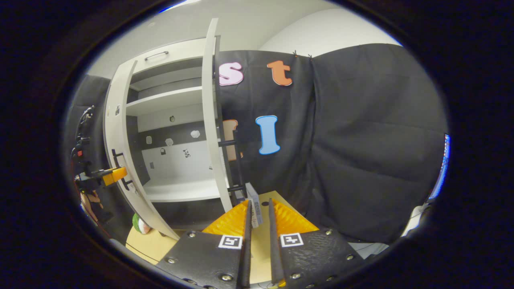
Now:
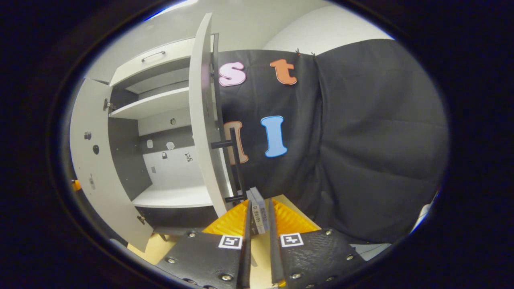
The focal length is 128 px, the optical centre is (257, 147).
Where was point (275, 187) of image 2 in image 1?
[268, 183]
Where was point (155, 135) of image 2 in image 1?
[154, 131]
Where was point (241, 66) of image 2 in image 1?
[239, 66]
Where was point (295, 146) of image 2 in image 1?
[287, 145]
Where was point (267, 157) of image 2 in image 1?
[260, 154]
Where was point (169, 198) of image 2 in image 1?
[168, 192]
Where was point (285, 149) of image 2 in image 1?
[278, 147]
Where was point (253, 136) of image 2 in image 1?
[248, 134]
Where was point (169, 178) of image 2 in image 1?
[167, 174]
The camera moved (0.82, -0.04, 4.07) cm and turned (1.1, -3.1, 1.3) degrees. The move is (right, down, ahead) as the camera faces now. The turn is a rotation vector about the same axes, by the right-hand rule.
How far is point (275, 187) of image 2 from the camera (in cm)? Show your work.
Match in image 1: (268, 183)
Lens distortion: too large to triangulate
Depth by eye ~ 90.8 cm
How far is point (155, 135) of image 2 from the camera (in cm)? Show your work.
Match in image 1: (154, 131)
Lens distortion: too large to triangulate
Depth by eye ~ 49.7 cm
